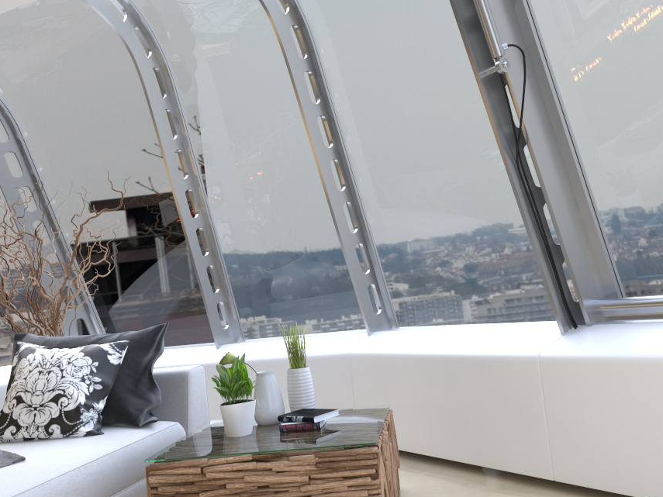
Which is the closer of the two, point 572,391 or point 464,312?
point 572,391

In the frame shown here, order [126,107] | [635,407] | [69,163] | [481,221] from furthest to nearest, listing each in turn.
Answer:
[69,163], [126,107], [481,221], [635,407]

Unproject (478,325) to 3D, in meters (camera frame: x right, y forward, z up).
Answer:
(0.89, 4.19, -0.47)

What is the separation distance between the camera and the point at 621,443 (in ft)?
9.33

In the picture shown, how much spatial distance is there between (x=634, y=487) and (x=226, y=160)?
11.2ft

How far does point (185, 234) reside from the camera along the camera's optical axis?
499cm

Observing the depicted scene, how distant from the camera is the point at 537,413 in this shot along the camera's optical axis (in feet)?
10.5

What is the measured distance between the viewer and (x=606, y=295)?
3.37 m

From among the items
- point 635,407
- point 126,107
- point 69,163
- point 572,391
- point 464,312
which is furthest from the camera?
point 69,163

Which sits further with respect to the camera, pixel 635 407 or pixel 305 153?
pixel 305 153

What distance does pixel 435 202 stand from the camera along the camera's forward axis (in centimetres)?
414

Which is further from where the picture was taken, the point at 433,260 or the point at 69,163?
the point at 69,163

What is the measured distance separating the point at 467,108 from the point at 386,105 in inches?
24.8

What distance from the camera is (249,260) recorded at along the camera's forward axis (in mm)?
5192

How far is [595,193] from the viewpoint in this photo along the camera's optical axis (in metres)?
3.28

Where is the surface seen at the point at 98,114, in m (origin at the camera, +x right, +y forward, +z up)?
(-1.81, 5.33, 1.04)

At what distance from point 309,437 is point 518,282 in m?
1.60

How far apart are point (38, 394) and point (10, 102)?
3.08 metres

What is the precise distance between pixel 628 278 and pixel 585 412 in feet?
2.36

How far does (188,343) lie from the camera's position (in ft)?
18.5

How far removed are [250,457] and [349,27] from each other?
2676mm

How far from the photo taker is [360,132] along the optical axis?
447 centimetres

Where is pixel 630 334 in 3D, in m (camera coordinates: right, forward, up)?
(1.30, 3.00, -0.37)
